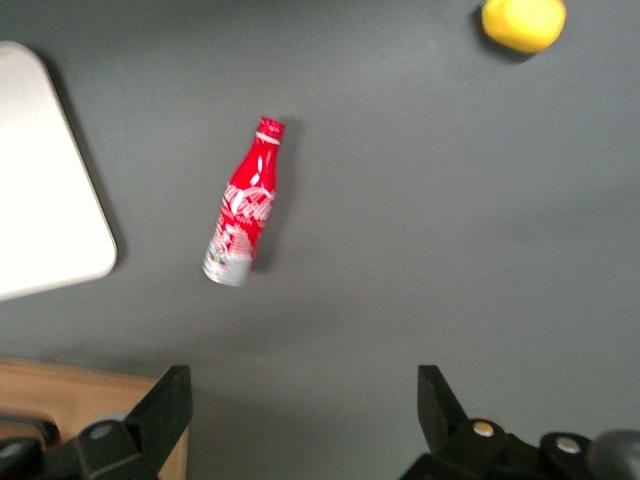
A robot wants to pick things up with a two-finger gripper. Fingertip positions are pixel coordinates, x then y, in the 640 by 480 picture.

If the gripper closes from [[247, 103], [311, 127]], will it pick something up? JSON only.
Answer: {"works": false, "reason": "off_balance"}

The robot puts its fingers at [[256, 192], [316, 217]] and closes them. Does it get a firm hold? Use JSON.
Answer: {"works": false, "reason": "finger_hits_object"}

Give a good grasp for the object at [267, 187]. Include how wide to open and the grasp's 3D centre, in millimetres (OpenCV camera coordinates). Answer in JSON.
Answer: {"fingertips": [[218, 191], [279, 214]], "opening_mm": 73, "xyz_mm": [-85, -42, 435]}

